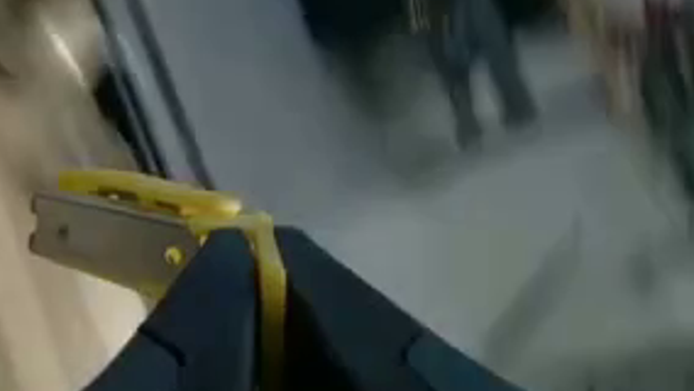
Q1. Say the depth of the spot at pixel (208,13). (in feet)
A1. 8.0 feet

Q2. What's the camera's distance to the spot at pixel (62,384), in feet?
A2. 1.2 feet

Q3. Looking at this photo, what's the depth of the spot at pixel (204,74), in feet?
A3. 7.5 feet

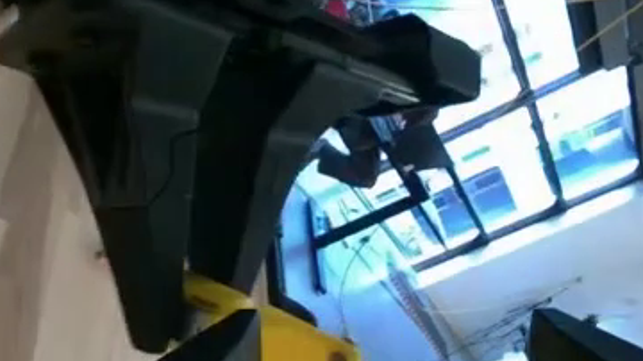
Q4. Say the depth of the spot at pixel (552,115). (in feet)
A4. 14.6 feet

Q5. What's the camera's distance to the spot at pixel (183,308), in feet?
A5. 0.5 feet

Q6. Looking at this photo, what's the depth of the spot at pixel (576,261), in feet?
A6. 15.6 feet

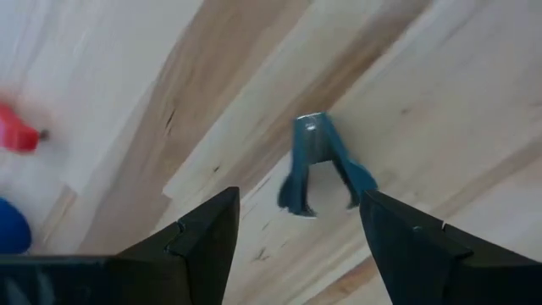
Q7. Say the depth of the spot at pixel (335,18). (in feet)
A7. 0.4 feet

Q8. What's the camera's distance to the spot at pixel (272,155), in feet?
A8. 0.5 feet

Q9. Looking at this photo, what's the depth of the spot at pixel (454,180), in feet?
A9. 0.5 feet

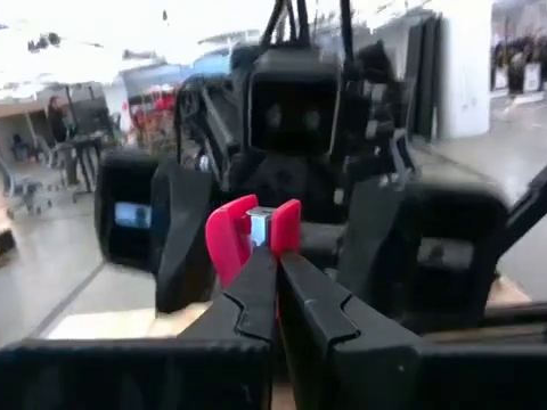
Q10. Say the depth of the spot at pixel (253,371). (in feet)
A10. 0.1 feet

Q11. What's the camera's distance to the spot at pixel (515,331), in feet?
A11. 1.6 feet

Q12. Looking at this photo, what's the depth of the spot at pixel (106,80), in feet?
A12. 14.2 feet

